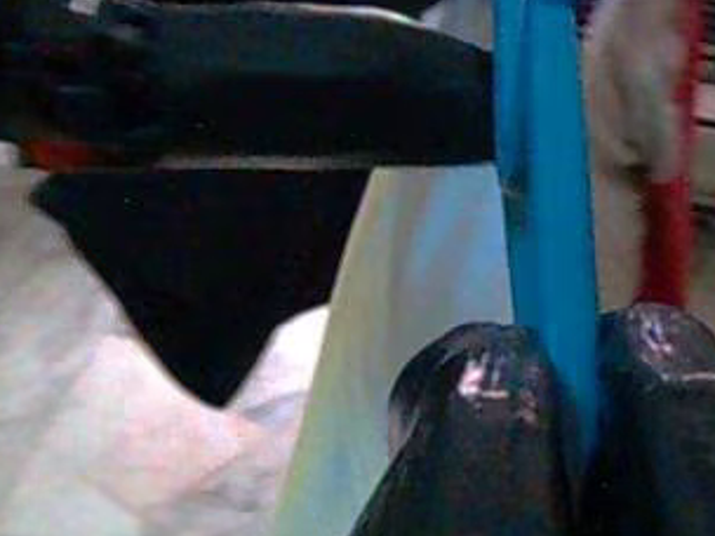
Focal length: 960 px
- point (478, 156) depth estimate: 168 mm
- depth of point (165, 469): 1136 mm
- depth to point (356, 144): 161 mm
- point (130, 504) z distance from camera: 1092 mm
